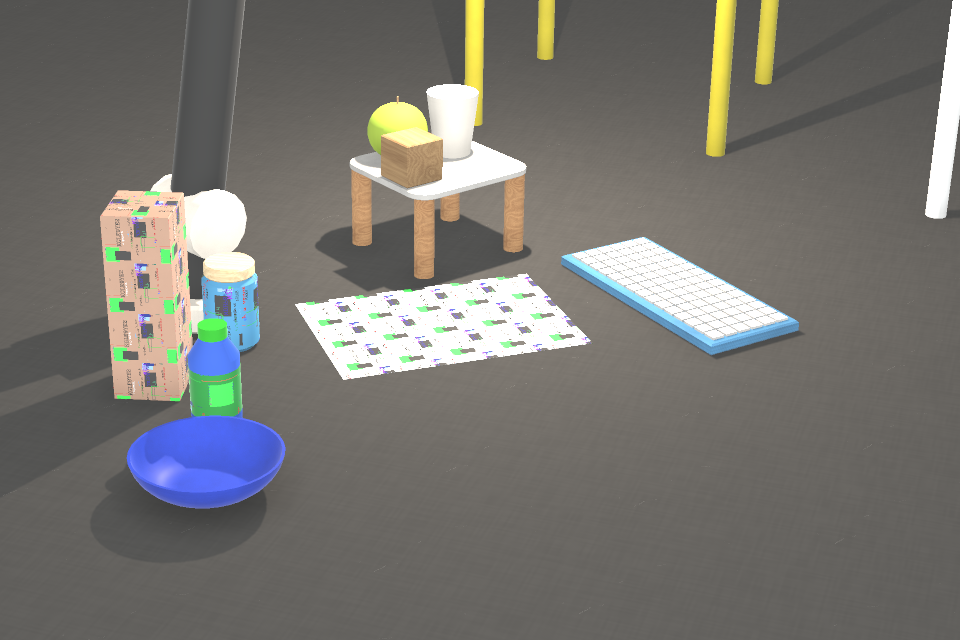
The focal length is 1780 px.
> How far into the scene is the spot at pixel (457, 554), counting from the camera in centimeters? No need to be exact. Don't use digits.
one hundred sixty-three centimetres
> Find the depth of the spot at pixel (496, 414). Use centimeters. No need to be exact. Don't use digits.
one hundred eighty-eight centimetres
> Tell me how far into the scene the jar at pixel (232, 296) sits, measured from the camera. Use centimeters. No need to be exact. Don't use digits.
one hundred ninety-seven centimetres
> the camera and the spot at pixel (656, 226) more than 130 centimetres apart?
yes
